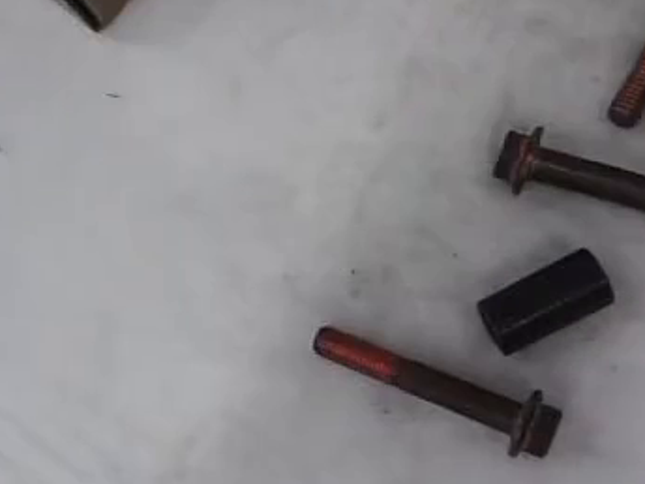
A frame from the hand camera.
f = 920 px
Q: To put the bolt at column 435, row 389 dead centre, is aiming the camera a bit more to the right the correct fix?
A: yes
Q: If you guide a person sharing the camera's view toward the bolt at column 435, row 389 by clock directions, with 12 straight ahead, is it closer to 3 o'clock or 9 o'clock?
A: 3 o'clock
